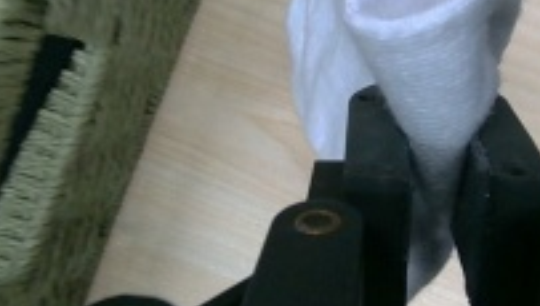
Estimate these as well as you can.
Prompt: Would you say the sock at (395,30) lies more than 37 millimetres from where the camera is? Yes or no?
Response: Yes.

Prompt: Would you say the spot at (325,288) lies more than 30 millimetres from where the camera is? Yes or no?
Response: Yes.

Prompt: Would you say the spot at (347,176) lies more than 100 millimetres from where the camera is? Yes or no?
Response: No.

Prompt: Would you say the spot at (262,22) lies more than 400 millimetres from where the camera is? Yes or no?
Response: No.

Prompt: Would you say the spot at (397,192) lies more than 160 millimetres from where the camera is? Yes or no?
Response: No.

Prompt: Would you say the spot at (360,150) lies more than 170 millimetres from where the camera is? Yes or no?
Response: No.

